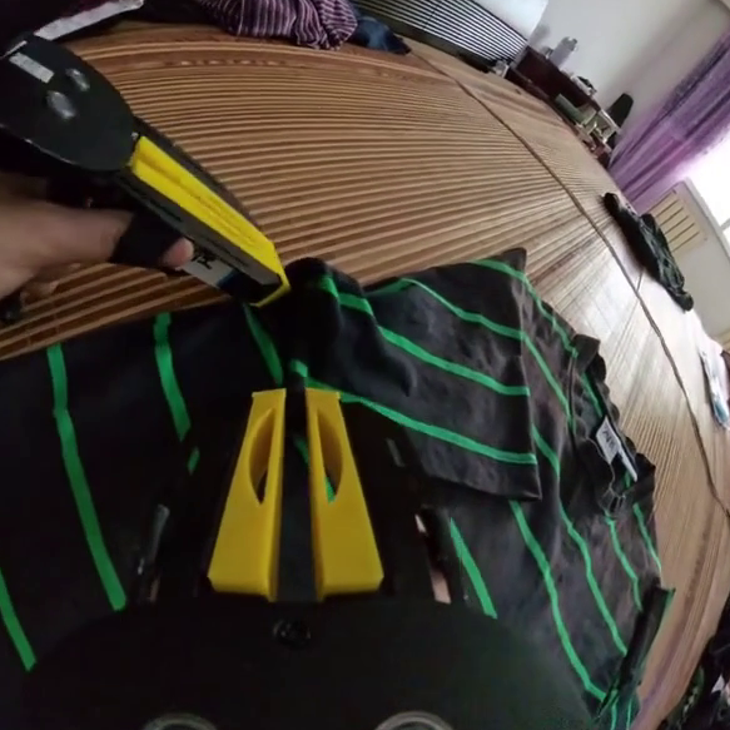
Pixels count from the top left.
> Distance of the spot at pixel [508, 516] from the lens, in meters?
0.325 m
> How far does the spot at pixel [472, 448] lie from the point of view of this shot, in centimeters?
33.0 cm
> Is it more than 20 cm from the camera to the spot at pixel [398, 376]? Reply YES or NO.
YES
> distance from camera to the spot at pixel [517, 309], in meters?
0.428 m
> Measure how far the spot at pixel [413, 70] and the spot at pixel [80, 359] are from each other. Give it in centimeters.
99.7 cm
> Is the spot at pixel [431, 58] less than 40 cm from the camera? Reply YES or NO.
NO
